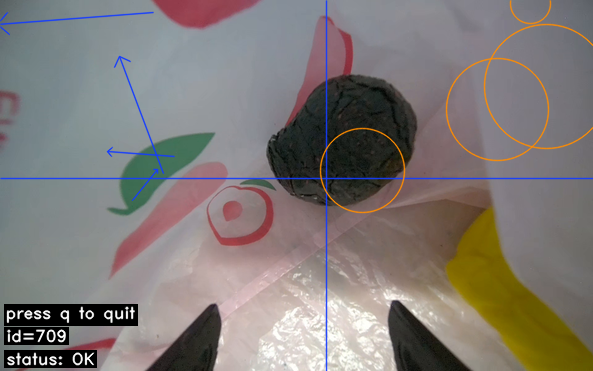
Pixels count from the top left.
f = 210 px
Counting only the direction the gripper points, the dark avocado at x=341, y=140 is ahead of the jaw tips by 0.029 m.
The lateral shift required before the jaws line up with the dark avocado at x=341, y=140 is 0.018 m right.
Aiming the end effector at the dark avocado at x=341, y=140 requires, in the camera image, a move up.
